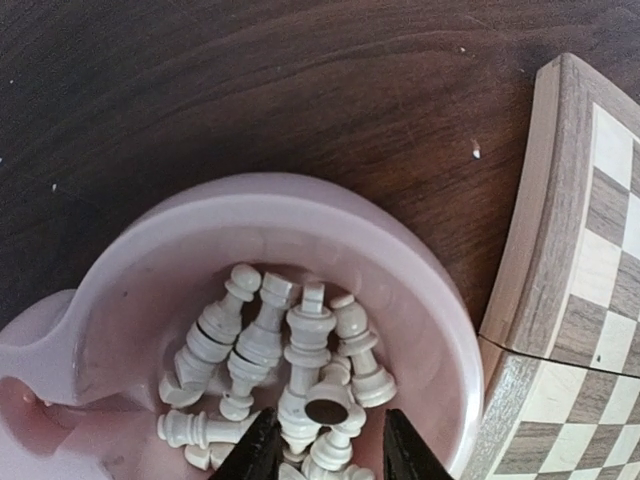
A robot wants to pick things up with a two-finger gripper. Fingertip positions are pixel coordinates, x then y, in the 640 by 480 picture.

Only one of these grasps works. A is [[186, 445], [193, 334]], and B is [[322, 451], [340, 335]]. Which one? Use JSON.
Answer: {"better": "B", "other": "misses"}

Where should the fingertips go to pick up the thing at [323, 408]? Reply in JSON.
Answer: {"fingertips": [[273, 402], [380, 390]]}

